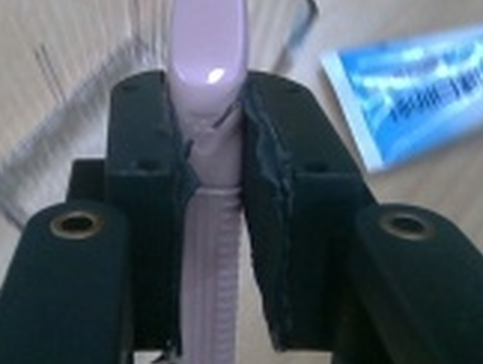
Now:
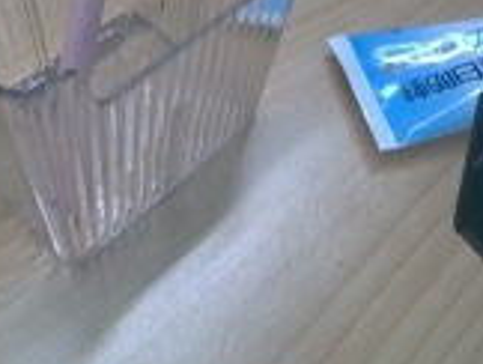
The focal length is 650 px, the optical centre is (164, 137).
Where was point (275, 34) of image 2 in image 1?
hidden
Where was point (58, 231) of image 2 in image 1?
hidden
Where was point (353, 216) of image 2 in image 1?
hidden
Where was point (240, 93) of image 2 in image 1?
hidden
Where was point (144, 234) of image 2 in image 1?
hidden
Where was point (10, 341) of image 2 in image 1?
out of view
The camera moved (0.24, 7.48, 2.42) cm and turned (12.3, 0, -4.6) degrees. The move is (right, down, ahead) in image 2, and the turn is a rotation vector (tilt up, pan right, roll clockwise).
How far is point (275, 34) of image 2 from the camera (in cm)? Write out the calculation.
In image 1: hidden, so can't triangulate
Estimated depth ≈ 21.2 cm
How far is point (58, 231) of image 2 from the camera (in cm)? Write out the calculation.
In image 1: hidden, so can't triangulate
Estimated depth ≈ 20.4 cm
